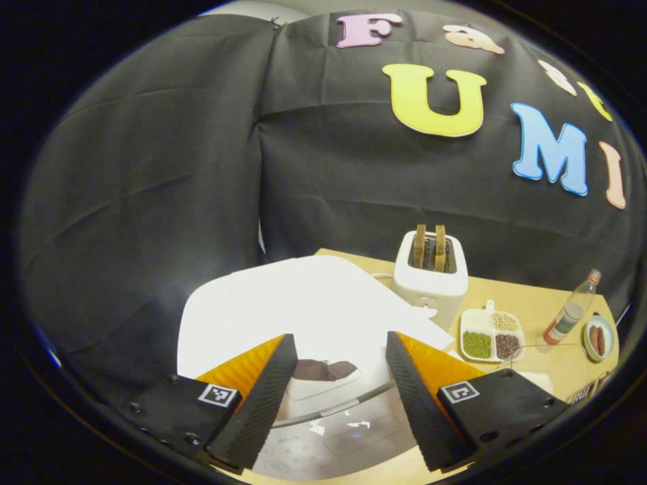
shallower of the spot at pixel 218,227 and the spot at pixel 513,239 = spot at pixel 513,239
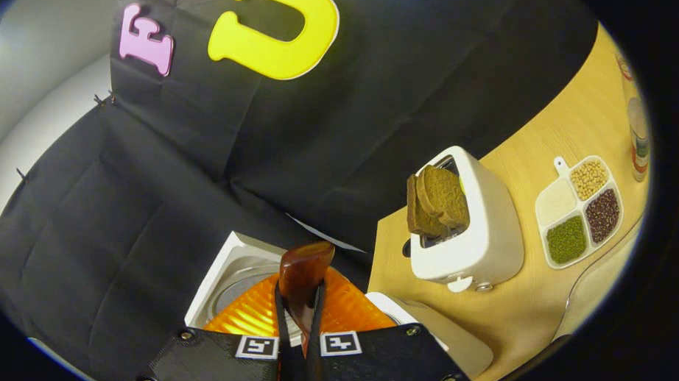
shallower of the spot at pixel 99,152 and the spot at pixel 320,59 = spot at pixel 320,59
